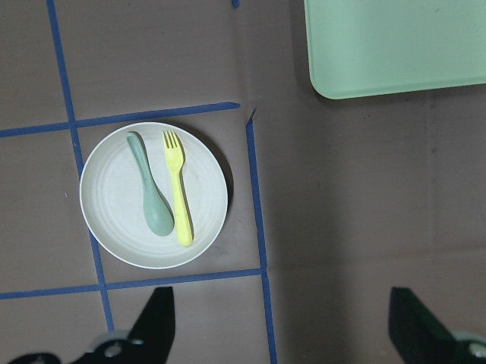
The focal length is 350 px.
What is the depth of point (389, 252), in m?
0.498
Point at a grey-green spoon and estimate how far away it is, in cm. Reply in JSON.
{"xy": [159, 219], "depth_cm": 48.9}
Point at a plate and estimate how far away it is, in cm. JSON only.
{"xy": [110, 186], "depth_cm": 49.0}
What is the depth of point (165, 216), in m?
0.489
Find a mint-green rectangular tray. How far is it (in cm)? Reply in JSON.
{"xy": [372, 47], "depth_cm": 45.3}
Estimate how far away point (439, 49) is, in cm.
45.2
